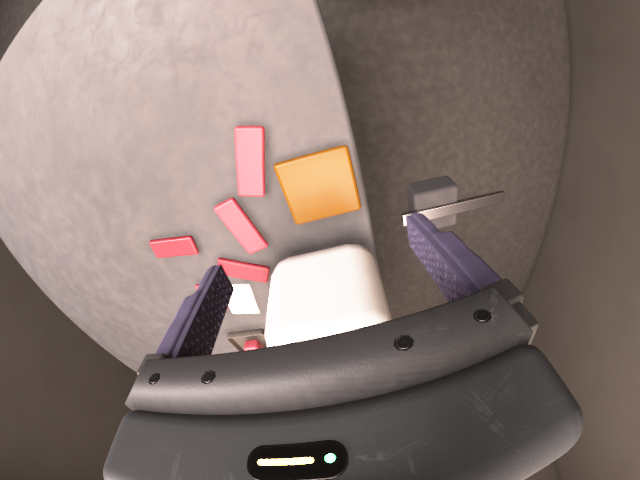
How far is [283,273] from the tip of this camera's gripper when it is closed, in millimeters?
355

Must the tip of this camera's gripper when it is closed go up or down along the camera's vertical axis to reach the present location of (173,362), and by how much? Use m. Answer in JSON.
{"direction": "down", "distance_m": 0.029}

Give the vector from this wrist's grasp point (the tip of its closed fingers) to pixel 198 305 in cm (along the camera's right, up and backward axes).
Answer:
(-5.6, -2.3, 3.6)

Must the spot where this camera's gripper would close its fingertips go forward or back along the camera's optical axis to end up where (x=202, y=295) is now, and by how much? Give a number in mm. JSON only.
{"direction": "back", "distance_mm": 28}

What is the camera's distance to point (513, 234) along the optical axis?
59.13 inches

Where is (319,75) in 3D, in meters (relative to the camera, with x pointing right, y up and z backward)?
(-0.001, 0.248, -0.347)

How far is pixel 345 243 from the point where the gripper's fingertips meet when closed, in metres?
0.40

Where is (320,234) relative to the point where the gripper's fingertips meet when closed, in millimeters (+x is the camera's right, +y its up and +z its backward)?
(4, 20, -383)

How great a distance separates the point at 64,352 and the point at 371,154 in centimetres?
242.9

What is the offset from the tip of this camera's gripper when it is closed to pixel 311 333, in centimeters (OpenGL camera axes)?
(-1.0, -13.3, -23.2)

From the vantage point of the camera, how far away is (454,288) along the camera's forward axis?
0.303 ft

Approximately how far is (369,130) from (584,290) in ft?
5.67

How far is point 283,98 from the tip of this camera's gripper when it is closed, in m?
0.32

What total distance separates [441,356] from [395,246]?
5.011 feet

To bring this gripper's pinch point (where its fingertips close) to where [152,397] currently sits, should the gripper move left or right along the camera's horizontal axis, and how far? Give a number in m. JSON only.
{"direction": "left", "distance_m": 0.043}

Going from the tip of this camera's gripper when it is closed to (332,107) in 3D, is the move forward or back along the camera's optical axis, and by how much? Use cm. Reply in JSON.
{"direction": "forward", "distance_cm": 22.7}

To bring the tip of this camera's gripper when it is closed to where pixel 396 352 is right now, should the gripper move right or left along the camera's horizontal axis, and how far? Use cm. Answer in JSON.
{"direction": "right", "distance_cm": 2.0}

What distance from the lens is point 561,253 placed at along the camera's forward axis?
1.33 metres

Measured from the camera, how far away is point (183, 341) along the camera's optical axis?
0.311ft

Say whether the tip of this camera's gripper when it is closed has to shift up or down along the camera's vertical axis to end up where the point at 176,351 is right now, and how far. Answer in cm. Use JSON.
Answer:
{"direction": "down", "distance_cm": 3.6}
